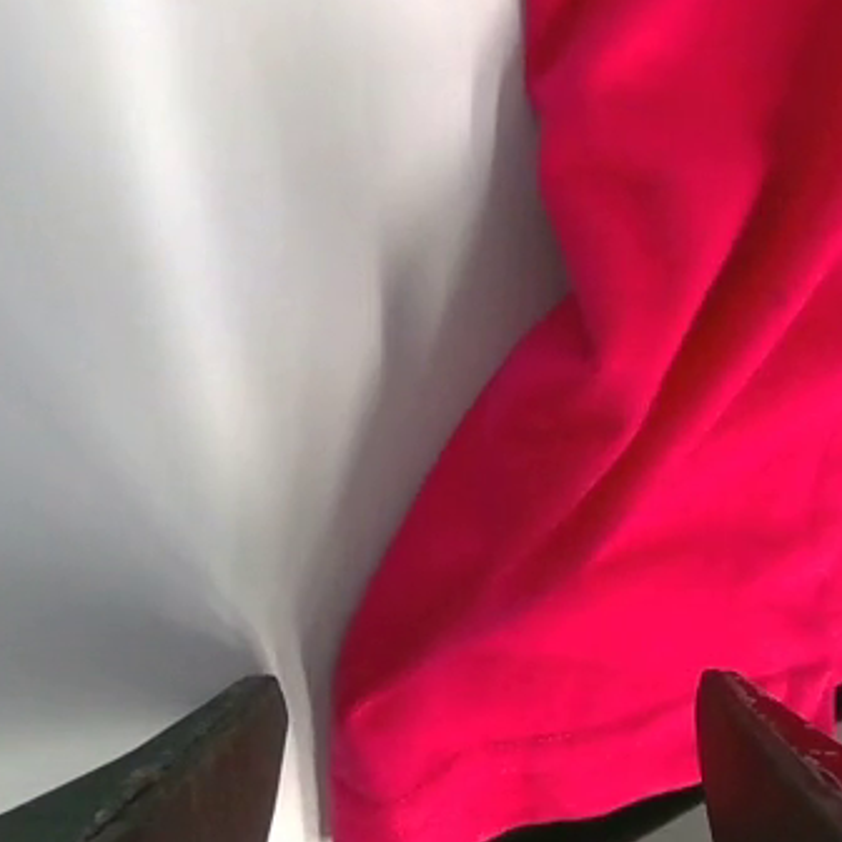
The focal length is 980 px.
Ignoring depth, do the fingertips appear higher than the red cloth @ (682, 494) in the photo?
No.
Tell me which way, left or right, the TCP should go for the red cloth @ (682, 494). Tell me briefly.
Pretty sure it's right.
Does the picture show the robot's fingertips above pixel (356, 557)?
No.
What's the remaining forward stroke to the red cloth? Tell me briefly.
I'd say 39 mm.
